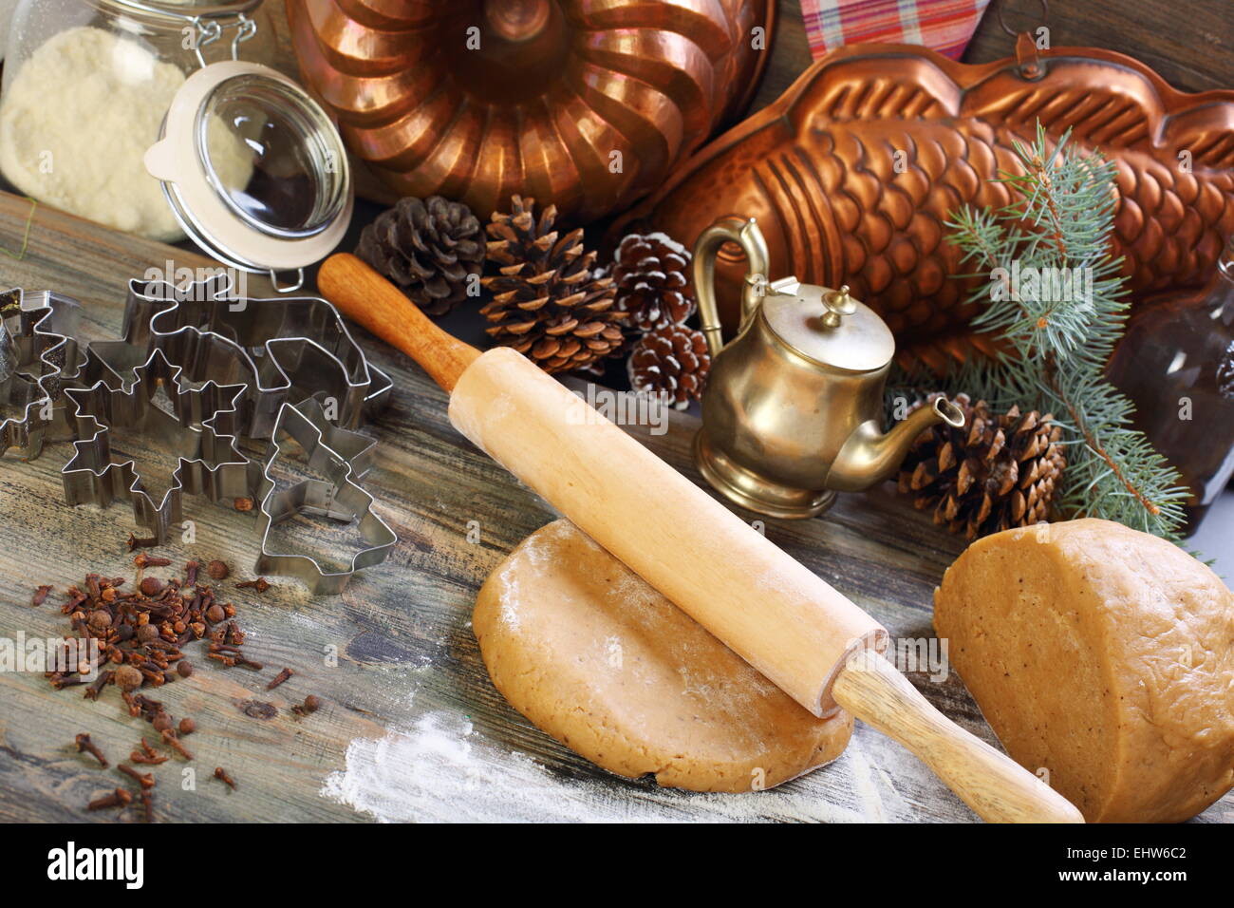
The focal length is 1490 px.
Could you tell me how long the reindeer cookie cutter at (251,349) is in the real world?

12.0 centimetres

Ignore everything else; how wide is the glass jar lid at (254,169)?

10.1 centimetres

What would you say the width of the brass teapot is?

12.7 centimetres

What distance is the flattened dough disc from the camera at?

55.0 centimetres

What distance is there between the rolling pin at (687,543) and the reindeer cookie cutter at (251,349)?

22.6 centimetres

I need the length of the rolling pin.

35.9 centimetres

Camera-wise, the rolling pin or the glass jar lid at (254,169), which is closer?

the rolling pin

